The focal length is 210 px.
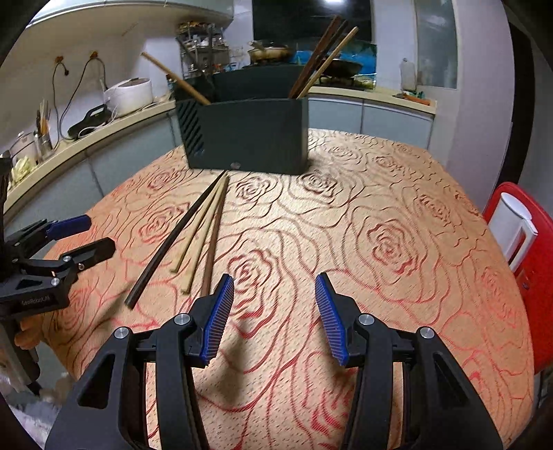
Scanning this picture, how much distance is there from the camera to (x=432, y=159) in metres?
0.39

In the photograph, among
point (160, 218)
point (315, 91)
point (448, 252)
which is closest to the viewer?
point (448, 252)

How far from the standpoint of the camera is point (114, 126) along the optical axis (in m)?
0.53

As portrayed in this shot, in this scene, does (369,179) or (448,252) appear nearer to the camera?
(448,252)

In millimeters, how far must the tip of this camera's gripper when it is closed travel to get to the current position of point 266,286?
36

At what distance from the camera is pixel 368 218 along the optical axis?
0.734 feet

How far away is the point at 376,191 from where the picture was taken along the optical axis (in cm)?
26.7

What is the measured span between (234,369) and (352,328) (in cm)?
8.4

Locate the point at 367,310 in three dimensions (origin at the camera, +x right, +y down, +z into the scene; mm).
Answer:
(69, 62, 140)

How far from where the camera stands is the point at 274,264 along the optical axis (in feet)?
0.59

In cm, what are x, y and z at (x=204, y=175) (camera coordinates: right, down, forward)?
(-11.5, -8.5, 32.8)

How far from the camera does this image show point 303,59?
121.2 centimetres

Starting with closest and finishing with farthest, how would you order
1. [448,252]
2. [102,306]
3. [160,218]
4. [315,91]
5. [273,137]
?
[102,306], [448,252], [160,218], [273,137], [315,91]

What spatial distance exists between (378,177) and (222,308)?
301mm

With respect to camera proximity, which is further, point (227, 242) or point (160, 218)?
point (160, 218)

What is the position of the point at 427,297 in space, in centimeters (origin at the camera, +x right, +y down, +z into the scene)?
(12.8, 5.9, 13.9)

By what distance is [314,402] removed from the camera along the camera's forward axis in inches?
3.64

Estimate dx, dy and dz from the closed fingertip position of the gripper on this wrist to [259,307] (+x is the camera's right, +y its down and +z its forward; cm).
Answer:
(-1.2, 2.2, 1.9)

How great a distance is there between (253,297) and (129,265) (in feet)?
0.45

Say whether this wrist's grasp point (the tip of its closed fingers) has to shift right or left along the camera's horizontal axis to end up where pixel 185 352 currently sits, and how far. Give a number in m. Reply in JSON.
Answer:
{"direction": "left", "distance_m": 0.033}

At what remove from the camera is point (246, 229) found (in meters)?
0.22

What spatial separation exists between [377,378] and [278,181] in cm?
27.1

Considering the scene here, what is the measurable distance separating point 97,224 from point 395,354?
1.209 ft

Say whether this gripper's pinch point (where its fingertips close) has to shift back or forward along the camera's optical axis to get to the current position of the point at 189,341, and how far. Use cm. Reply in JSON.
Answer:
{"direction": "back", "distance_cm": 6.1}

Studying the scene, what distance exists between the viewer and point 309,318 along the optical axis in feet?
0.46

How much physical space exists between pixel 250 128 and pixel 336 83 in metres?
1.12

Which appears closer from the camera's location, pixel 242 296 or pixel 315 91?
pixel 242 296
